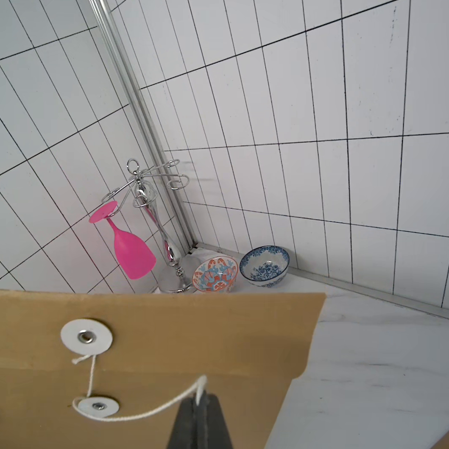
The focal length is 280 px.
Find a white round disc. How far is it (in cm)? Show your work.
Pixel: (86, 336)
Edges: (61, 337), (112, 337)
Size in pixels = 112 - 61 = 51 px
True size ≈ 2.6 cm
Distance = focal length · true size / size in pixels = 280 · 2.6 / 51 = 14.3 cm
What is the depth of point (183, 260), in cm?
89.6
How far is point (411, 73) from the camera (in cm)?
36.1
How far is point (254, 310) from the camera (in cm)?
12.9
